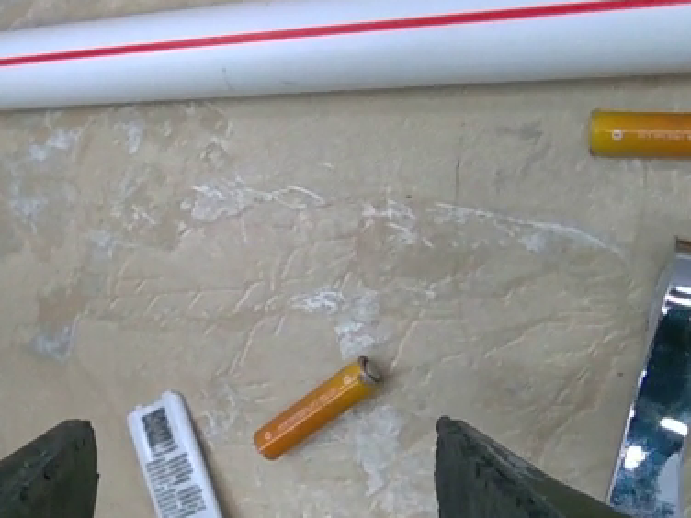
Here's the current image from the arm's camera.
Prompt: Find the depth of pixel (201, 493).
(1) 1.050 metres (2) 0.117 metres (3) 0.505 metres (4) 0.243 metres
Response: (4) 0.243 metres

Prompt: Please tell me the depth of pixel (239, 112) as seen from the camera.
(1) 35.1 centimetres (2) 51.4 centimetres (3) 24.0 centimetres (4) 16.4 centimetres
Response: (3) 24.0 centimetres

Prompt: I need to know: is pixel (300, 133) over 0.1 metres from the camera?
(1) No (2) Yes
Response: (2) Yes

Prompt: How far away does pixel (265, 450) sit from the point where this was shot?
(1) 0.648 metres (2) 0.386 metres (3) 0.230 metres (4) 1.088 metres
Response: (3) 0.230 metres

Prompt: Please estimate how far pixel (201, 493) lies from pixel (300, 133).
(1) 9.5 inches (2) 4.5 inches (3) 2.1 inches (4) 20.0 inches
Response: (2) 4.5 inches

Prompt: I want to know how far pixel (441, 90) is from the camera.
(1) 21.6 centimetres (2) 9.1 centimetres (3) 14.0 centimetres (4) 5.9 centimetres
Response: (1) 21.6 centimetres

